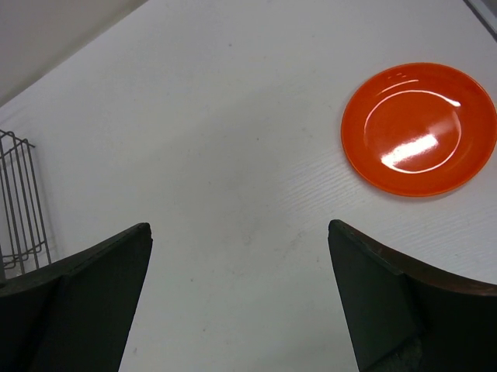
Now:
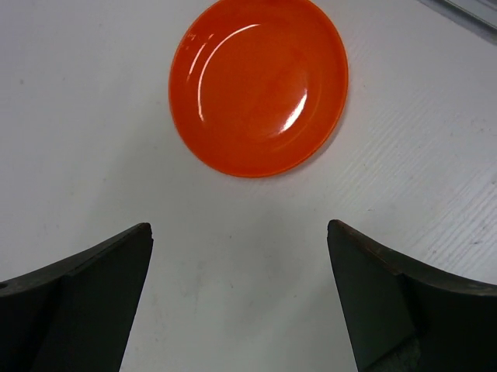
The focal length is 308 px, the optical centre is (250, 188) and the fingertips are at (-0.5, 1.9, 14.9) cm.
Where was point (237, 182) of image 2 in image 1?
[363, 187]
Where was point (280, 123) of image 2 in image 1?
[421, 161]
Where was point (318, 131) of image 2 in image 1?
[446, 181]
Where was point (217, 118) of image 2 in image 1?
[375, 136]
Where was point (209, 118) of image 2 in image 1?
[368, 134]
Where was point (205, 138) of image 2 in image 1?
[357, 145]
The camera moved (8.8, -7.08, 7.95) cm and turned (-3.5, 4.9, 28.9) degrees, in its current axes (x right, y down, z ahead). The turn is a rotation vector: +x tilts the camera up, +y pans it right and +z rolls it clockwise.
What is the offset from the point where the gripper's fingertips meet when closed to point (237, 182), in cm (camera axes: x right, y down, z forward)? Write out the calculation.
In image 1: (363, 187)
Lens distortion: small
Corrected for the turn = (363, 187) rotated by (3.5, -4.9, -28.9) degrees = (317, 122)
Shift in x = 317 - 237 = 80 px
Pixels from centre = 317 - 250 = 67 px
Depth = (focal length × move right - pixels from centre × move ahead) / shift = (308 × 8.8 - 67 × 7.95) / 80 = (2710.4 - 532.65) / 80 = 2177.75 / 80 = 27.2 cm
Right of the camera = (x - centre x) × depth / focal length = (237 - 250) × 27.2 / 308 = -1.1 cm
Down from the camera = (y - centre y) × depth / focal length = (182 - 188) × 27.2 / 308 = -0.5 cm
Offset = (right, down, depth) - fingertips = (-1.1, -0.5, 27.2) - (-0.5, 1.9, 14.9) = (-0.6, -2.4, 12.3) cm
If I closed now, would that point be between the fingertips? no
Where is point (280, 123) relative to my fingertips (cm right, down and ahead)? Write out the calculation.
In image 1: (421, 161)
Lens distortion: small
Corrected for the turn = (421, 161) rotated by (3.5, -4.9, -28.9) degrees = (354, 73)
Shift in x = 354 - 280 = 74 px
Pixels from centre = 354 - 250 = 104 px
Depth = (focal length × move right - pixels from centre × move ahead) / shift = (308 × 8.8 - 104 × 7.95) / 74 = (2710.4 - 826.8) / 74 = 1883.6 / 74 = 25.5 cm
Right of the camera = (x - centre x) × depth / focal length = (280 - 250) × 25.5 / 308 = 2.5 cm
Down from the camera = (y - centre y) × depth / focal length = (123 - 188) × 25.5 / 308 = -5.4 cm
Offset = (right, down, depth) - fingertips = (2.5, -5.4, 25.5) - (-0.5, 1.9, 14.9) = (3.0, -7.3, 10.6) cm
If I closed now, would that point be between the fingertips? no
